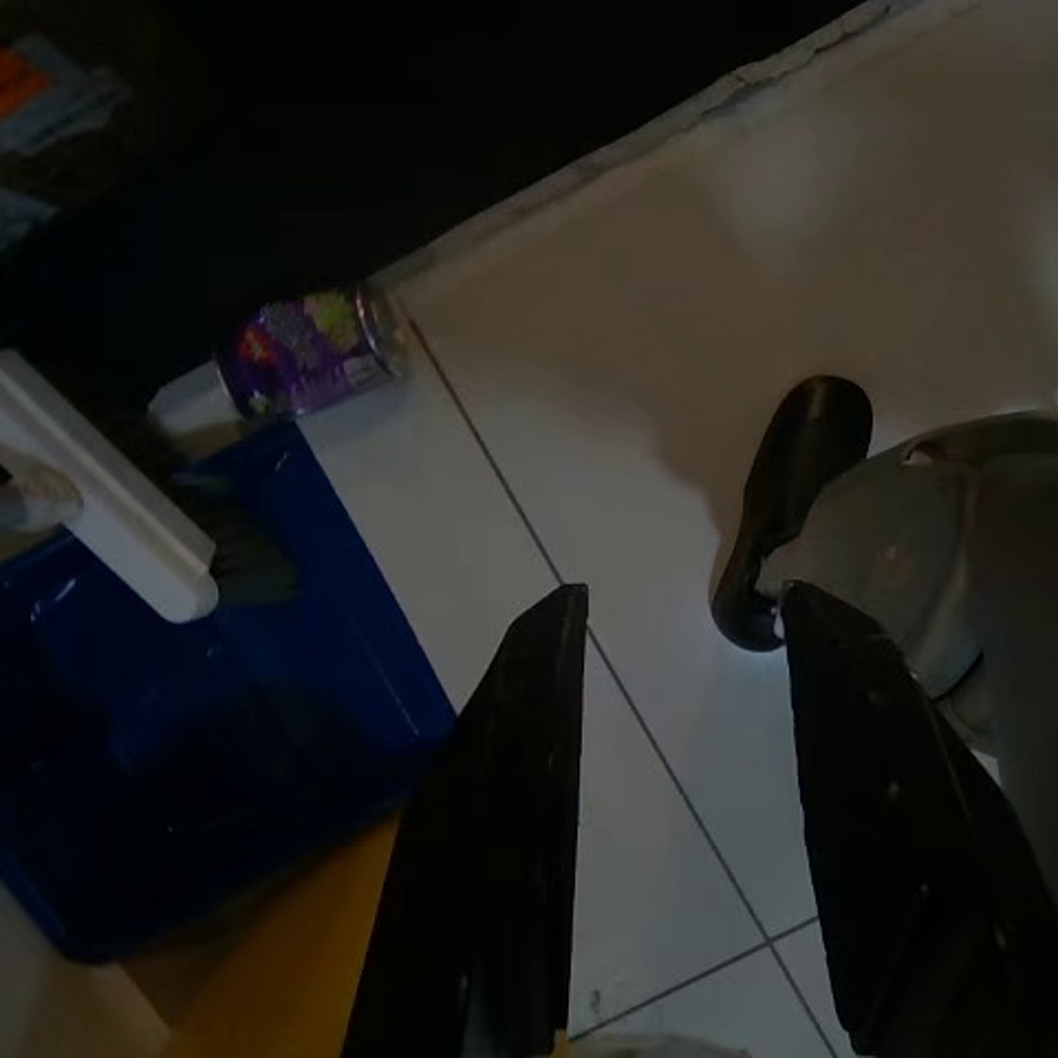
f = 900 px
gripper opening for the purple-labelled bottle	6.5 centimeters
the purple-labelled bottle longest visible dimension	10.4 centimeters
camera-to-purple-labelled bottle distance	52.7 centimeters
